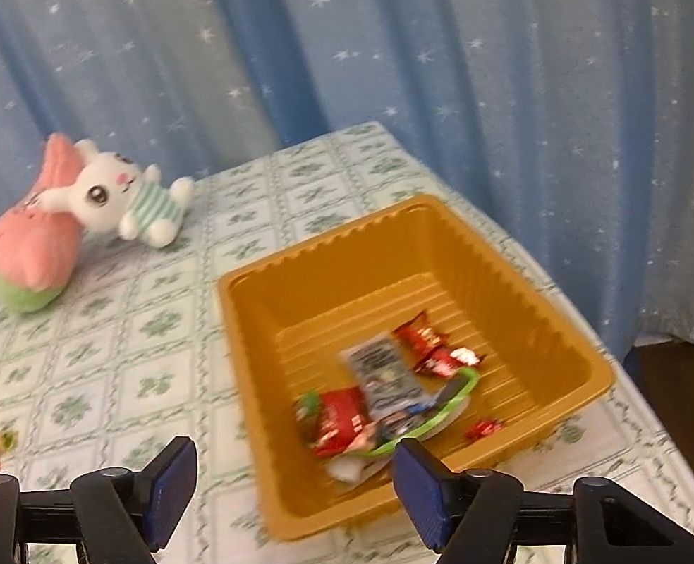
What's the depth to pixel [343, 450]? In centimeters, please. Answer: 33.1cm.
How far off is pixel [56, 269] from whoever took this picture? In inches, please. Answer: 22.6in.
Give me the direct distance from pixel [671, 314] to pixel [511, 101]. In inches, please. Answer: 28.9in.
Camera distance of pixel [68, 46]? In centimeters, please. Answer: 75.7cm.
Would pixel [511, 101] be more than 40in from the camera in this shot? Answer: No.
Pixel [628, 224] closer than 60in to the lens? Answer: Yes.
